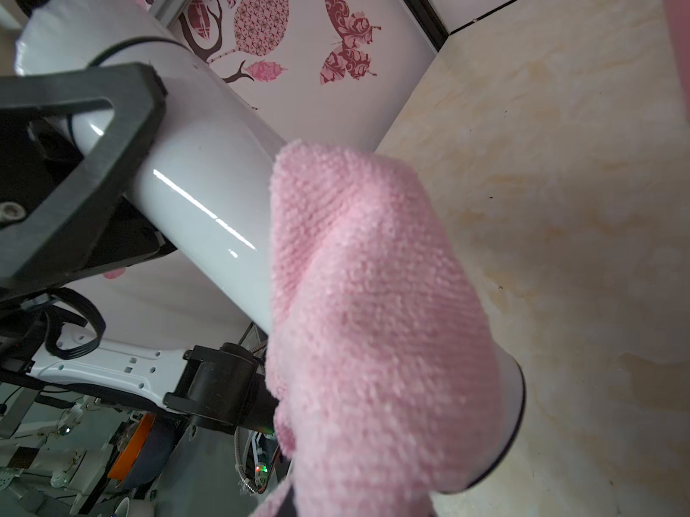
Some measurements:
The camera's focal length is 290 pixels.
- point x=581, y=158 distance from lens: 11 in
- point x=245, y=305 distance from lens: 4 in
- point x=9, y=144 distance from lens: 4 in
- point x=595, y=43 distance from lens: 13 in
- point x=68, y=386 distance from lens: 15 in
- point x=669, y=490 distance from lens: 6 in
